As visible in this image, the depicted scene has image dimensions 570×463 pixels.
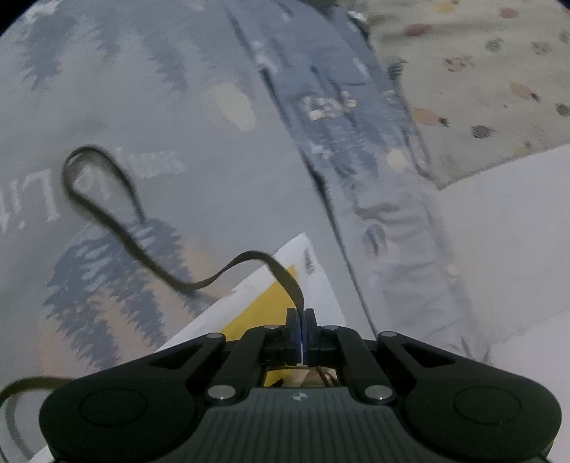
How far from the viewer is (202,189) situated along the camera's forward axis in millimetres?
222

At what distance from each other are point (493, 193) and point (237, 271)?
127.7 centimetres

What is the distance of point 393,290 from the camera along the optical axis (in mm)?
710

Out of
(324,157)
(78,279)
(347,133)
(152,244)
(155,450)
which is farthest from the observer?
(347,133)

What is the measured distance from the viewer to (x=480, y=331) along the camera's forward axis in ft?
3.482

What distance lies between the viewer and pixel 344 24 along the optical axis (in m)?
0.820

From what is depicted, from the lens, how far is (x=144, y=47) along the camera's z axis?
0.176m

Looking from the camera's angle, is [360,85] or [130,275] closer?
[130,275]

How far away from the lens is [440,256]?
0.936 metres

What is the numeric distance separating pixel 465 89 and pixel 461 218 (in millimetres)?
617

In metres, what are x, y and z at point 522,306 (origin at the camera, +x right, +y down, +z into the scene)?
(1.299, 0.329, 1.119)

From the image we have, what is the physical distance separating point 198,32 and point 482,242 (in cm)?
136.7

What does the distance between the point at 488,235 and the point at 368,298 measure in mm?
949

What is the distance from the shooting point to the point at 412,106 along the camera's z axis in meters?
0.977

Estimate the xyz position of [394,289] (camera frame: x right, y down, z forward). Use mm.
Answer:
(268, 111, 712)

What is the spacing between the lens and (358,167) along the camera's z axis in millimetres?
644

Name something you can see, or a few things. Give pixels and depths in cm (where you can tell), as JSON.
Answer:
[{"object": "lace", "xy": [185, 283]}, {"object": "bedsheet", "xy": [214, 171], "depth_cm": 24.1}]

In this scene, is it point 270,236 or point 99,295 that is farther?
point 270,236
